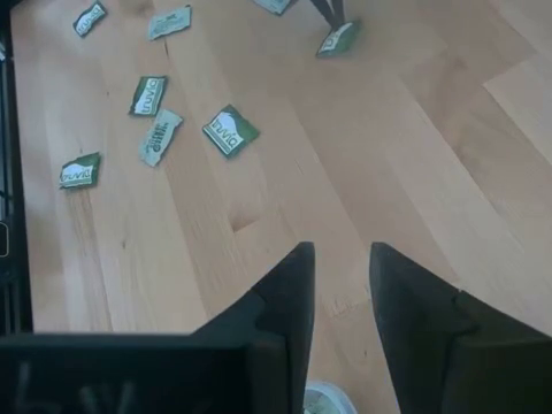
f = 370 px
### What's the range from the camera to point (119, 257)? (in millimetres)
367

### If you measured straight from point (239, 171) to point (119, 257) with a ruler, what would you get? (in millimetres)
143

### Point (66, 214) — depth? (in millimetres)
416

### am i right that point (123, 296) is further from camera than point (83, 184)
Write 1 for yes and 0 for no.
0

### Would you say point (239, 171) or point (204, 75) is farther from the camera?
point (204, 75)

